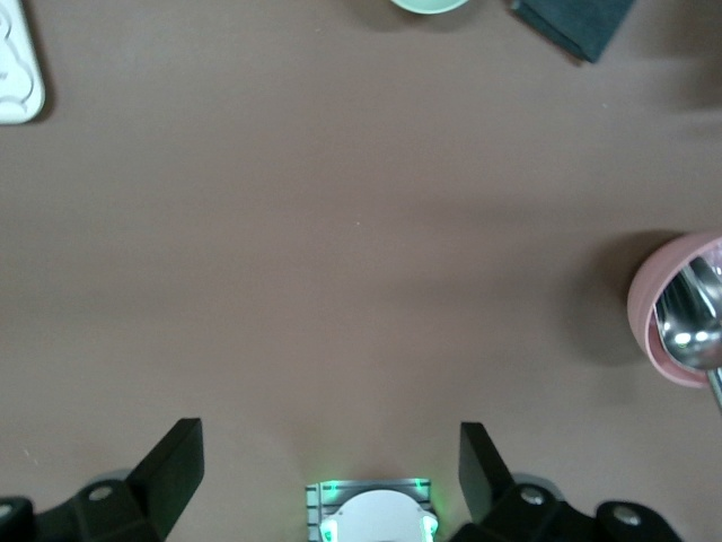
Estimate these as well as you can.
Which object lies further away from the lens, the surface at (292, 339) or the surface at (178, 53)?
A. the surface at (178, 53)
B. the surface at (292, 339)
-> B. the surface at (292, 339)
Which object lies further away from the lens, the surface at (357, 103) or the surface at (599, 414)?
A. the surface at (599, 414)
B. the surface at (357, 103)
-> A. the surface at (599, 414)
Which object lies further away from the lens, the surface at (369, 402) or the surface at (64, 52)?
A. the surface at (369, 402)
B. the surface at (64, 52)
-> A. the surface at (369, 402)
